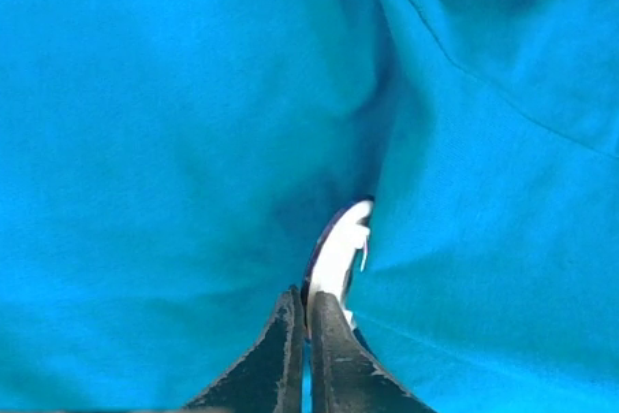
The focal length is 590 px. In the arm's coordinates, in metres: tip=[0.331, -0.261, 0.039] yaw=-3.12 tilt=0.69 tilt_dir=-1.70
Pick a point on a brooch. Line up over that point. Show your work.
Brooch: at (338, 253)
Where the gripper would land: (301, 284)
Gap right in the image ≈ 0.009 m
Gap up in the image ≈ 0.011 m
Image right, in the arm's axes = (cos(yaw), sin(yaw)) = (cos(-3.12), sin(-3.12)) = (-1.000, -0.022)
Image up, in the arm's axes = (-sin(yaw), cos(yaw)) = (0.022, -1.000)
Move = gap right * image right + gap up * image up = 0.009 * (-1.000, -0.022) + 0.011 * (0.022, -1.000) = (-0.009, -0.011) m
New position = tip + move = (0.331, -0.261) + (-0.009, -0.011) = (0.322, -0.272) m
Distance to move = sqrt((-0.009)^2 + (-0.011)^2) = 0.014 m
Lined up before the move (within 0.02 m)? 0.014 < 0.02, so yes
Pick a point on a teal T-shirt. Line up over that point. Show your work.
Teal T-shirt: at (2, 108)
Where the gripper would land: (301, 284)
Gap right in the image ≈ -0.077 m
Gap up in the image ≈ 0.051 m
Image right, in the arm's axes = (cos(yaw), sin(yaw)) = (cos(-3.12), sin(-3.12)) = (-1.000, -0.022)
Image up, in the arm's axes = (-sin(yaw), cos(yaw)) = (0.022, -1.000)
Move = gap right * image right + gap up * image up = -0.077 * (-1.000, -0.022) + 0.051 * (0.022, -1.000) = (0.078, -0.049) m
New position = tip + move = (0.331, -0.261) + (0.078, -0.049) = (0.409, -0.310) m
Distance to move = sqrt(0.078^2 + (-0.049)^2) = 0.092 m
Lined up before the move (within 0.02 m)? 0.092 >= 0.02, so no
